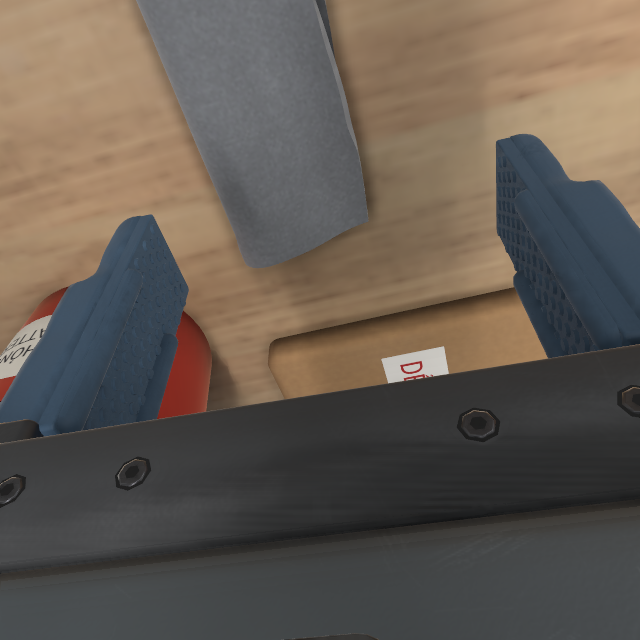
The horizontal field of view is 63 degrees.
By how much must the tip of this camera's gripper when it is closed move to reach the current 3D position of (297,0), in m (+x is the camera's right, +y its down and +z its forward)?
(-0.011, -0.101, 0.063)

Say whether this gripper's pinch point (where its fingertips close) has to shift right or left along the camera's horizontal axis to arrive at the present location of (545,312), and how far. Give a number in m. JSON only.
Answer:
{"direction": "right", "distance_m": 0.048}

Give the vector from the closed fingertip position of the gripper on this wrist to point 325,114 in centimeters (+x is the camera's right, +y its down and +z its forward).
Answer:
(0.1, -6.7, 9.3)

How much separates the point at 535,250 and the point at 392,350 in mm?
219

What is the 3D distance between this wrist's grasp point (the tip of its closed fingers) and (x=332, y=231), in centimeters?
13.2

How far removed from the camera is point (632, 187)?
0.282 m

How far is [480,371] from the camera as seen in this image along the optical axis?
6.7 centimetres

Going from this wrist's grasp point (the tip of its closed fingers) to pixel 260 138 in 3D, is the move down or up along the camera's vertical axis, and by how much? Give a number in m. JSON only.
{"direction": "up", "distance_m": 0.057}

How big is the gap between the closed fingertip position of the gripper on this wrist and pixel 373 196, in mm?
141

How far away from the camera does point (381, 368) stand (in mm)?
343

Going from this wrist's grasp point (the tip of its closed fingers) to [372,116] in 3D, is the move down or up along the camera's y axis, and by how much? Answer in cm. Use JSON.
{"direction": "up", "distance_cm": 7.1}

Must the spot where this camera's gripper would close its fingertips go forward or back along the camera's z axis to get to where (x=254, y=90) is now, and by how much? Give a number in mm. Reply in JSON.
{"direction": "forward", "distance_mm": 84}

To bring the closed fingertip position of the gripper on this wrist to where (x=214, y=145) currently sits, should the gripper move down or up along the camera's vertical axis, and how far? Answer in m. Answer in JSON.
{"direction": "up", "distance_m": 0.053}

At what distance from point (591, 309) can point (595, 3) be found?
0.208 meters

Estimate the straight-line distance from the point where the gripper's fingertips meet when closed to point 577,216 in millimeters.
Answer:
69

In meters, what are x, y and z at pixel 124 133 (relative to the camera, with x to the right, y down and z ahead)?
(-0.097, -0.092, 0.260)

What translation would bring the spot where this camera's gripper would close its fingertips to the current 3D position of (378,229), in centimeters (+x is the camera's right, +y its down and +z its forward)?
(3.1, -2.3, 14.7)

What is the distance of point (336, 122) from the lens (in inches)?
9.63

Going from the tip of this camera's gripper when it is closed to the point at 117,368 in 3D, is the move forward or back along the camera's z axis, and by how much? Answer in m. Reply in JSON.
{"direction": "back", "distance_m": 0.036}

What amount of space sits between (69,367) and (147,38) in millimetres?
188
